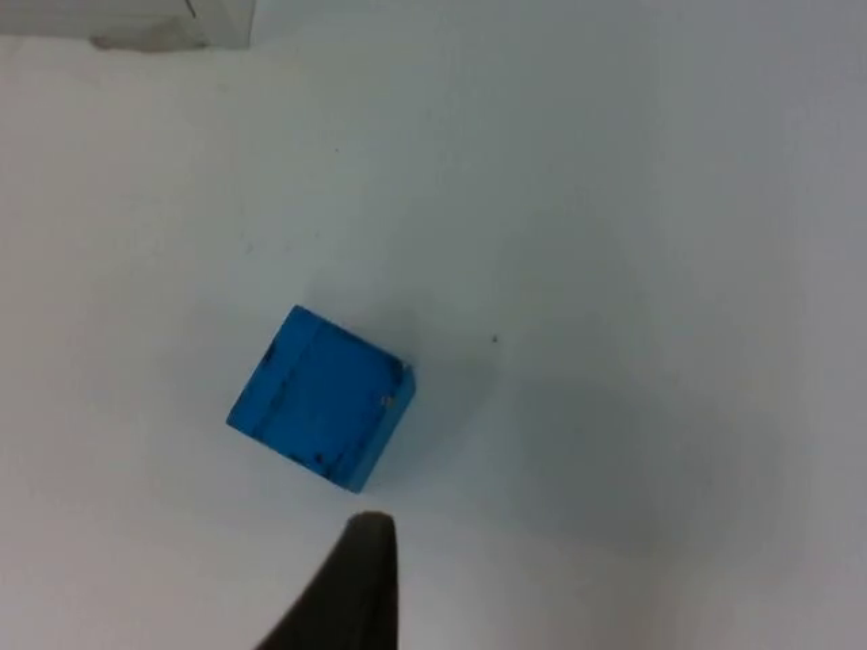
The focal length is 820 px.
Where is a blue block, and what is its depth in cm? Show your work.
Pixel: (327, 396)
Edges: (291, 458), (358, 337)
Size in pixels = √((358 - 291)² + (458 - 337)²) = 138 px
Physical size ≈ 4.8 cm
Distance from the camera = focal length × physical size / size in pixels = 820 × 4.8 / 138 = 28.5 cm
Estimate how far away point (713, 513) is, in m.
0.322
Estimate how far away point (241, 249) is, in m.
0.353
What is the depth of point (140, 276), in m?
0.352
